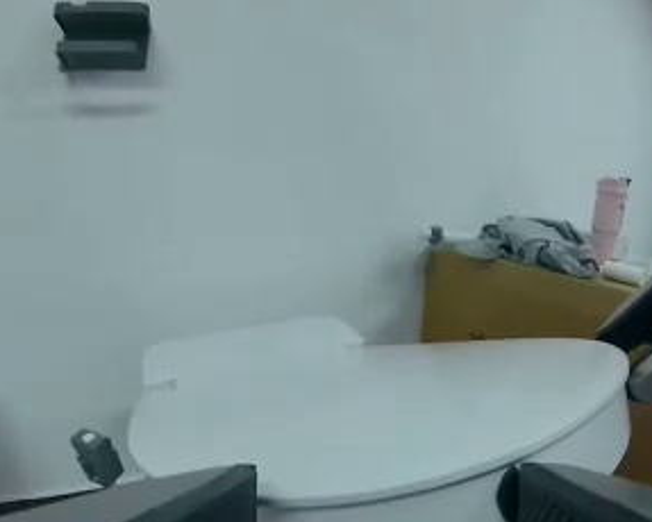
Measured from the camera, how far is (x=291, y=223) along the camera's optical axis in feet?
2.694

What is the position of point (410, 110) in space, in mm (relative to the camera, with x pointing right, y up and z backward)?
(215, 414, -882)

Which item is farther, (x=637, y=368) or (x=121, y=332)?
(x=121, y=332)

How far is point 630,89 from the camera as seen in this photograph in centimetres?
136.4

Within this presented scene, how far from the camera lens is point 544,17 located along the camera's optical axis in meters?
1.011

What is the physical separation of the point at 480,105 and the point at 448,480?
3.734 ft

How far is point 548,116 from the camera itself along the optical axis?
43.60 inches

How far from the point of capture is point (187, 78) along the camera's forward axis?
679mm

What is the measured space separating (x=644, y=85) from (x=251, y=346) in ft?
8.181

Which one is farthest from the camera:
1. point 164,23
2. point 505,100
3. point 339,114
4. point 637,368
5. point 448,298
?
point 505,100

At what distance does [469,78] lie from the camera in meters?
0.931

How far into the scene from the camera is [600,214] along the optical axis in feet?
2.721

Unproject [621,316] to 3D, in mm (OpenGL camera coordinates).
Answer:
(214, -36, -191)

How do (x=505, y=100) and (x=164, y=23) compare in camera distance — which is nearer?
(x=164, y=23)

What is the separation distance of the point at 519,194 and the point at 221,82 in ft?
3.284

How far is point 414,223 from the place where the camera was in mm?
953

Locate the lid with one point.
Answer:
(396, 409)

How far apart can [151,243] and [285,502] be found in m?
0.728
